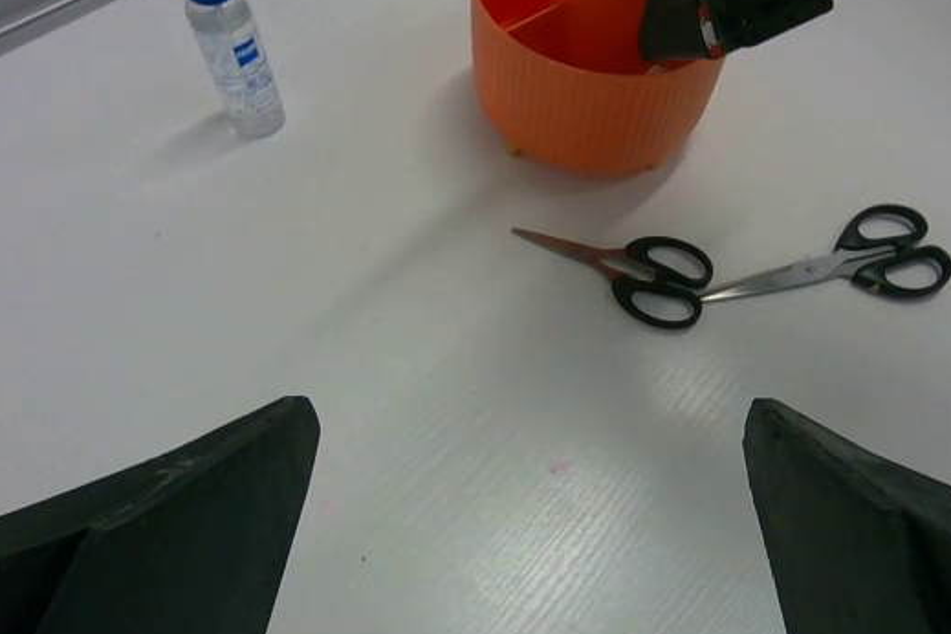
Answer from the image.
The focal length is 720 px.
Give the depth of the scissors at (633, 261) relative to the camera. Measure in cm. -> 40.8 centimetres
How far should you strafe to line up with the scissors at (633, 261)? Measure in cm. -> right 5.0 centimetres
